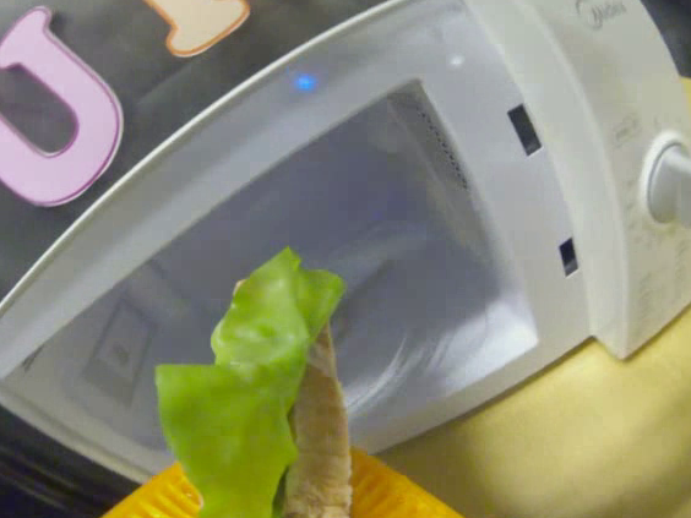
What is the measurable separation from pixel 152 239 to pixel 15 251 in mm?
563

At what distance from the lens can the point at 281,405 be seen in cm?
9.2

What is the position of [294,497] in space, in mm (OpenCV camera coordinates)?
(-10, 68, 81)

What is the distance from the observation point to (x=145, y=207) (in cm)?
11.4

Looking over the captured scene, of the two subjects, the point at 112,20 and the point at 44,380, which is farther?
the point at 112,20

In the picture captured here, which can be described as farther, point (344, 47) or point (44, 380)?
point (44, 380)

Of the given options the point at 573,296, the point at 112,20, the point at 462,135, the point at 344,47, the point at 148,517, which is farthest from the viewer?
the point at 112,20

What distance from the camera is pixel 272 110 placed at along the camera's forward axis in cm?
10.8

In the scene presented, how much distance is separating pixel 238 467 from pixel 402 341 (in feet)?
0.58

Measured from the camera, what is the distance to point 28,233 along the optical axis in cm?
45.4

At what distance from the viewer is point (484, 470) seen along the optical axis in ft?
0.66

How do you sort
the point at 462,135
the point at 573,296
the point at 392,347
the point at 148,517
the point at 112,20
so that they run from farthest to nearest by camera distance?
the point at 112,20, the point at 392,347, the point at 573,296, the point at 462,135, the point at 148,517

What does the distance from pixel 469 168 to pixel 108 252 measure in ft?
0.47

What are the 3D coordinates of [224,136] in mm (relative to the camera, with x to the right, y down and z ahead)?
(-35, -42, 108)

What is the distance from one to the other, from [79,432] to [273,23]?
51.0 centimetres

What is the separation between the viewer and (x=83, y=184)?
0.45m

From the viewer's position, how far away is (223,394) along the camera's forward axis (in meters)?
0.08

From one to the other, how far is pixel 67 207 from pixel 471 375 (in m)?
0.56

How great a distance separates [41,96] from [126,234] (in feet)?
1.60

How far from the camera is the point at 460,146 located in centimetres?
14.1

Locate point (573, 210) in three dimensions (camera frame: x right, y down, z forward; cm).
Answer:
(10.8, -2.6, 16.0)

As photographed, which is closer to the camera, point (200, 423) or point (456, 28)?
point (200, 423)

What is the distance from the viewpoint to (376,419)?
0.23 metres
